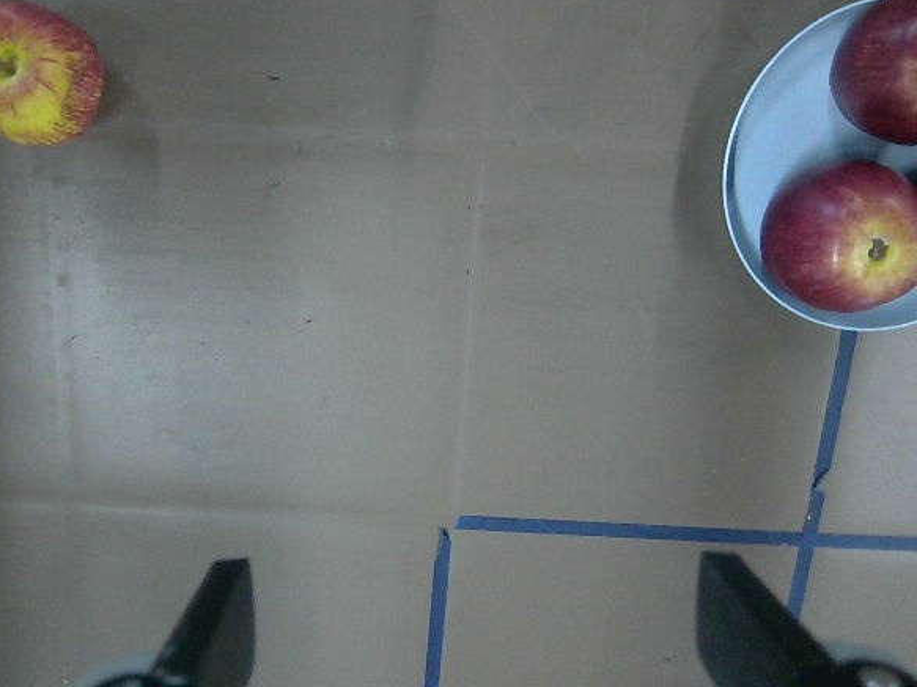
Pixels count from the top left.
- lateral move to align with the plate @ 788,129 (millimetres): right 194
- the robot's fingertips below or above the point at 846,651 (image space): above
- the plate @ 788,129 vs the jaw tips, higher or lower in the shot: higher
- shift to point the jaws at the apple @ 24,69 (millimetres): left 203 and up 154
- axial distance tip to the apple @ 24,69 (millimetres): 205
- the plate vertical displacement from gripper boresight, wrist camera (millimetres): up 133
